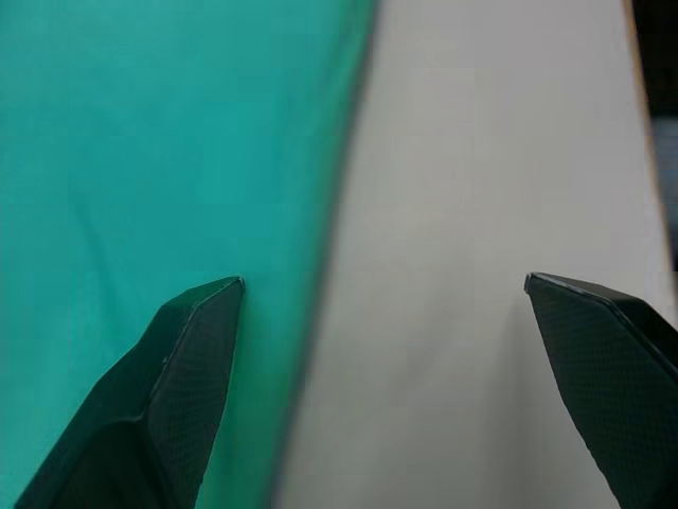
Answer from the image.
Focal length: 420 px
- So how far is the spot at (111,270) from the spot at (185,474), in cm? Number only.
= 6.4
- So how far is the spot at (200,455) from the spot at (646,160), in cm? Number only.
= 15.9
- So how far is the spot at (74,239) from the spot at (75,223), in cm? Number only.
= 0.4
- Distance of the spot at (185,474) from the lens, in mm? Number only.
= 66
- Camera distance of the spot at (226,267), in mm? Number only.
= 104
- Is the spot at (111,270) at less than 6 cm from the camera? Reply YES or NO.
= NO.
